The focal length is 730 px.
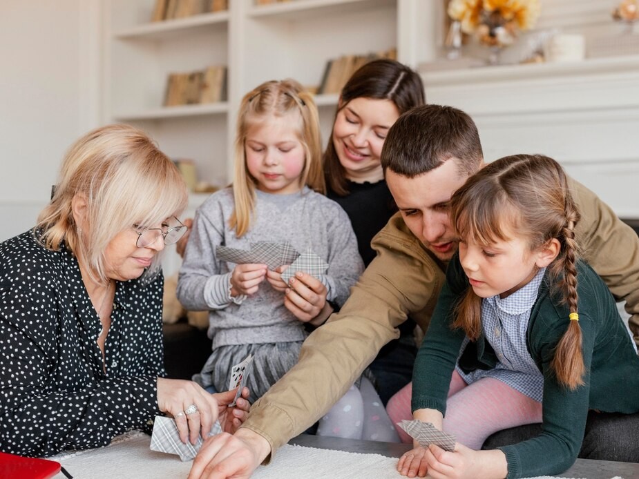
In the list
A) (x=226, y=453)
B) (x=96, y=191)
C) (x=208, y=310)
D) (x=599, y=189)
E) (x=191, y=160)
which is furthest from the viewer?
(x=191, y=160)

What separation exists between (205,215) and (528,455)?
1.26m

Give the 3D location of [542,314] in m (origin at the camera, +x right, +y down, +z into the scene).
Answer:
(0.45, 0.15, 1.47)

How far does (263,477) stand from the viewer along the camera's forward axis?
53.9 inches

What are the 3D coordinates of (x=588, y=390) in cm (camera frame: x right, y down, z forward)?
(52, 29, 139)

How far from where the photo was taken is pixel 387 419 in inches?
77.9

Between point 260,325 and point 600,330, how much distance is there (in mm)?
967

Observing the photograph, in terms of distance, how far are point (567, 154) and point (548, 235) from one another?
1.78m

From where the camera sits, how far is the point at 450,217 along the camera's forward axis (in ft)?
4.91

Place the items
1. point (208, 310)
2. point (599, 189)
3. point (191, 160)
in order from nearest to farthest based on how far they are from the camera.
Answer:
point (208, 310), point (599, 189), point (191, 160)

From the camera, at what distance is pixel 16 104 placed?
426 centimetres

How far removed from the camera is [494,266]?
143 cm

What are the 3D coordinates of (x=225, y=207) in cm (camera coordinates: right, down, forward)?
(-29, -10, 224)

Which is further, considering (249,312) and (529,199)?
(249,312)

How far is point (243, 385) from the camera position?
1.75m

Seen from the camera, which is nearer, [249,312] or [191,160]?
[249,312]

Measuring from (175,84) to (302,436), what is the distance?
3.40 metres

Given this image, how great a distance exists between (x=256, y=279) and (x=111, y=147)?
0.55 meters

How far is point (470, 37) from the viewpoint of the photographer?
3.56 m

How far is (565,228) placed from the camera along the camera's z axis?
143 centimetres

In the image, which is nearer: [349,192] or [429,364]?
[429,364]

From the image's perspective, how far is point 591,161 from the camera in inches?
119

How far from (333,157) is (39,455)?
1.34 metres
